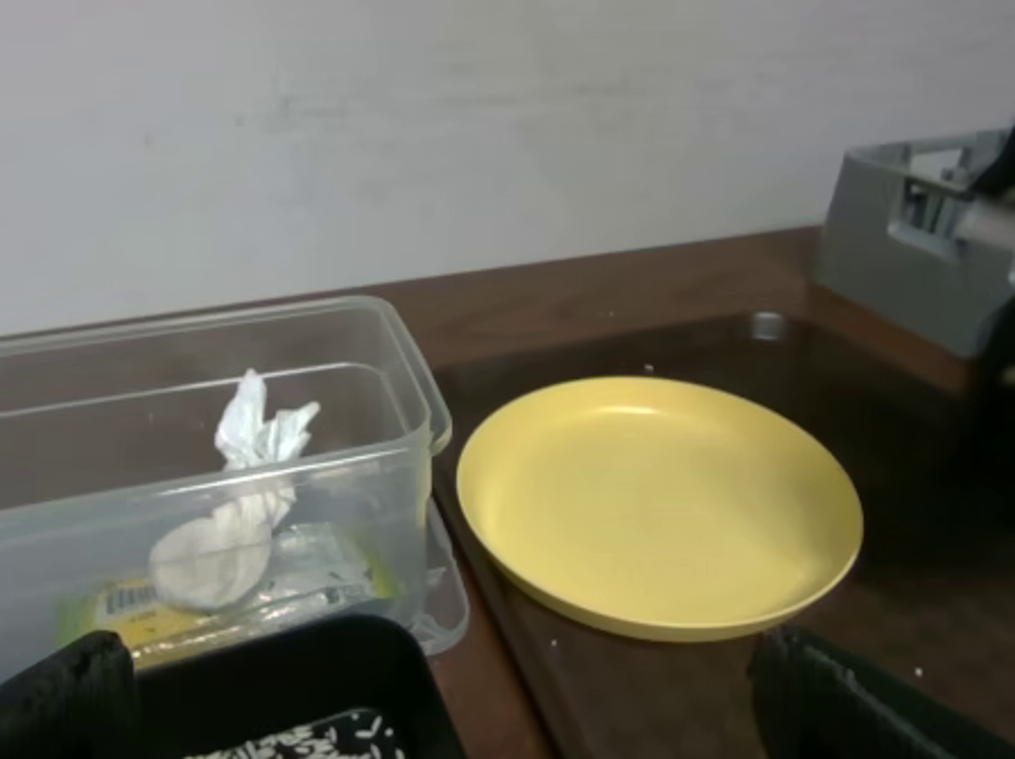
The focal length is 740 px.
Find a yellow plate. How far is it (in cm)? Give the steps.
Pixel: (663, 509)
Edge pixels: (464, 509), (860, 509)
Size in the image = 860 − 464 = 396 px
Real size ≈ 17.9 cm
Depth = focal length × real size / size in the image = 740 × 17.9 / 396 = 33.4 cm
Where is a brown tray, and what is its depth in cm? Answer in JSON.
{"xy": [993, 611], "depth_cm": 30.0}
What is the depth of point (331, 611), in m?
0.293
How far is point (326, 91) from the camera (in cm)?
53.1
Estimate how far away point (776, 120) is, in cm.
63.1
